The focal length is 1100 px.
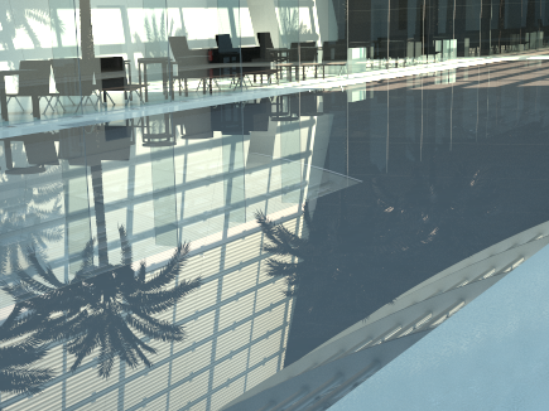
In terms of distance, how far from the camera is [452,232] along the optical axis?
717 centimetres

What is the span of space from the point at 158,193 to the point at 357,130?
561 centimetres

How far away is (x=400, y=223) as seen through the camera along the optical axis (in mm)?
7550

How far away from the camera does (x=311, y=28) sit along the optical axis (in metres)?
26.6

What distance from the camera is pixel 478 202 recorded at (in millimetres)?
8358

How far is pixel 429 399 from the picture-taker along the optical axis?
3.87 meters

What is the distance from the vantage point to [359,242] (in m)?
6.92

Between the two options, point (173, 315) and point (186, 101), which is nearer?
point (173, 315)

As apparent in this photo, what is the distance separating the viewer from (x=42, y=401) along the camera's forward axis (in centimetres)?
397

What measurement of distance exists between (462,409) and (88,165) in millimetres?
8362

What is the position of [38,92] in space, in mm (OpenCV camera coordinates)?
(-3715, -1753, 17589)

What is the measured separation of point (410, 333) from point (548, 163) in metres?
6.11

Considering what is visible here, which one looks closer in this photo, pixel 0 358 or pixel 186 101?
pixel 0 358

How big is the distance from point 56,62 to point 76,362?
46.2 ft

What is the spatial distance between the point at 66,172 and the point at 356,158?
294 cm

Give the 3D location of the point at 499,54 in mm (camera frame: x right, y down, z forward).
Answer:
(7653, -5031, 39676)

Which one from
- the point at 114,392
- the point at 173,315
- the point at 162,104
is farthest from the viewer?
the point at 162,104

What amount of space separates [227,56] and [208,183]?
1346 cm

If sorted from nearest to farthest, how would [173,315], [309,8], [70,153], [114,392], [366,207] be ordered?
[114,392], [173,315], [366,207], [70,153], [309,8]

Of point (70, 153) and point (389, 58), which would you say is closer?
point (70, 153)

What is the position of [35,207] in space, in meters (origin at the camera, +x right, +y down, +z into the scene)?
(-1.91, 0.01, 8.82)

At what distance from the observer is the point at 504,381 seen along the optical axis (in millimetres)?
4020

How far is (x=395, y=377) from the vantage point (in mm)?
4154
